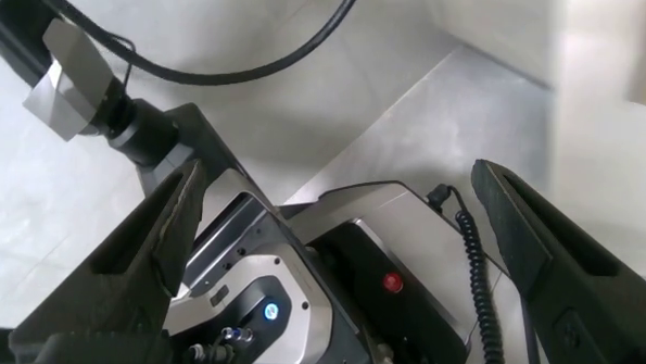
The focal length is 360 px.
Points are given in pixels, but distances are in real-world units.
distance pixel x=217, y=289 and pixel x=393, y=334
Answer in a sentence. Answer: Taking depth into account, pixel x=217, y=289 and pixel x=393, y=334 are 308 millimeters apart.
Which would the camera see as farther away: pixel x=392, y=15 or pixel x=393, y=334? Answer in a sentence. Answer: Of the pair pixel x=392, y=15 and pixel x=393, y=334, the one farther out is pixel x=392, y=15.
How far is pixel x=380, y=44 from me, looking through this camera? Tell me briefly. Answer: The depth at pixel x=380, y=44 is 779 millimeters.
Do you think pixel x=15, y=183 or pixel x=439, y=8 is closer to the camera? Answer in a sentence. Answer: In the depth comparison of pixel x=15, y=183 and pixel x=439, y=8, the closer one is pixel x=15, y=183.
